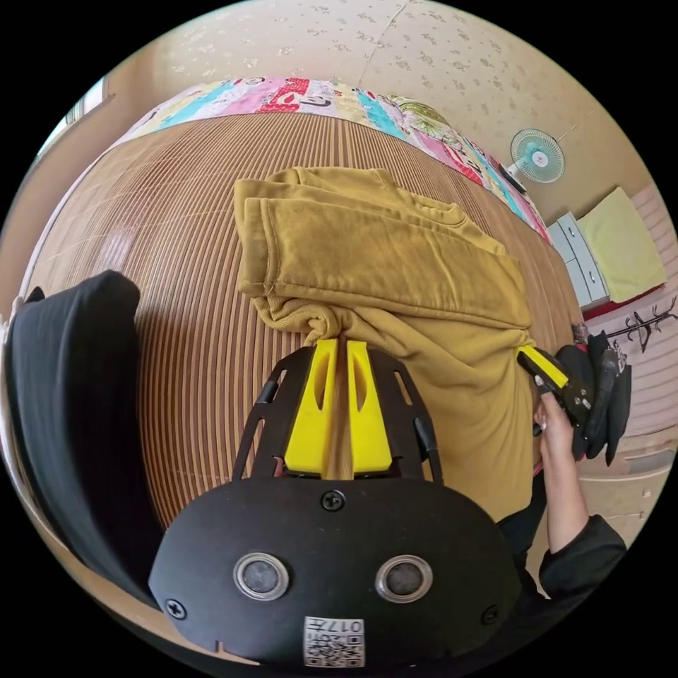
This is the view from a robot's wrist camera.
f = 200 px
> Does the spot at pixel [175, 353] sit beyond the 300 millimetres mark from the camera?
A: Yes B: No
B
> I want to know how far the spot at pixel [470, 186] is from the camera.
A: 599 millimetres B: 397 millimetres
A
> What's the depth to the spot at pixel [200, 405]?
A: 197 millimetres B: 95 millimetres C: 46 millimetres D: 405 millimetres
A
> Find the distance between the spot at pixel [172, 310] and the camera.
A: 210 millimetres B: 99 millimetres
A
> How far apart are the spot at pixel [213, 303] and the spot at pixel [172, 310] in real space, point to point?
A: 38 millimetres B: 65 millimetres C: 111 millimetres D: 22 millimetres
B
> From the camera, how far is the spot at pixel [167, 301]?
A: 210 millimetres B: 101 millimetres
A
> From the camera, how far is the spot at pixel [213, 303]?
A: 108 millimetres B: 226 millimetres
B
